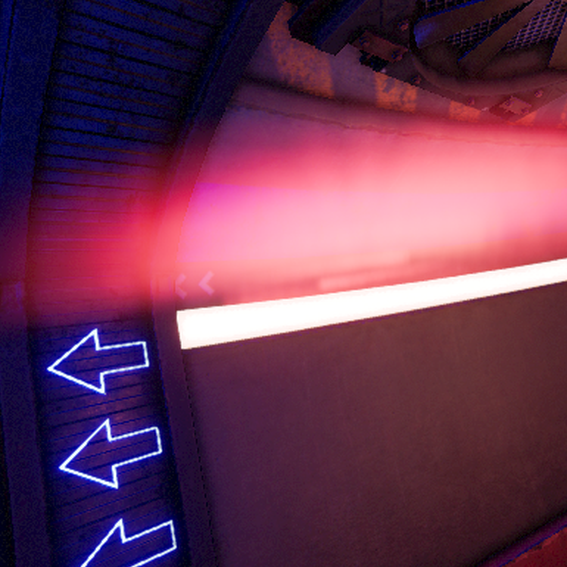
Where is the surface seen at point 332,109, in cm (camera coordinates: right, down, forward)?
(92, -316, 842)

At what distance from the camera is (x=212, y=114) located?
6.82m

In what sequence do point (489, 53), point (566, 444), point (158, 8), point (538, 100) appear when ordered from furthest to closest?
1. point (566, 444)
2. point (538, 100)
3. point (489, 53)
4. point (158, 8)

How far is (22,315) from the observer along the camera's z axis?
7254mm

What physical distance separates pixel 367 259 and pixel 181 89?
608 centimetres

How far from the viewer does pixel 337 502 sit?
9989 millimetres

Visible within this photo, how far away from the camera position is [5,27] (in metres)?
5.30

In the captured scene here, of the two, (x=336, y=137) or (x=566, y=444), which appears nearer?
(x=336, y=137)

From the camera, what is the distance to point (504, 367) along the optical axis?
12.8m

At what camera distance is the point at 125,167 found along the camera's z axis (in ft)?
23.9

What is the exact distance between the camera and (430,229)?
11940 millimetres

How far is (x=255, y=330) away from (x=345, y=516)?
436cm

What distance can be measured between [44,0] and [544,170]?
11.8 metres

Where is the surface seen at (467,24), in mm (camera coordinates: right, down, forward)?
(2613, -3676, 6250)

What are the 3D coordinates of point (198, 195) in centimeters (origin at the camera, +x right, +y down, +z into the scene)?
(-141, -155, 850)

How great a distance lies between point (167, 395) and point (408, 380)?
6.13m

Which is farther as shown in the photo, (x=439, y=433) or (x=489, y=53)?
(x=439, y=433)

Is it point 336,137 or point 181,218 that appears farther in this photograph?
point 336,137

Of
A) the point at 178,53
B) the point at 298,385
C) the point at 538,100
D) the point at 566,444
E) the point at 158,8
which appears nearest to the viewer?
the point at 158,8

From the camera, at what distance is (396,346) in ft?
38.3

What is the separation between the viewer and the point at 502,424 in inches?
486

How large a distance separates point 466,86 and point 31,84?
6487 millimetres

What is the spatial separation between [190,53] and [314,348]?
650cm
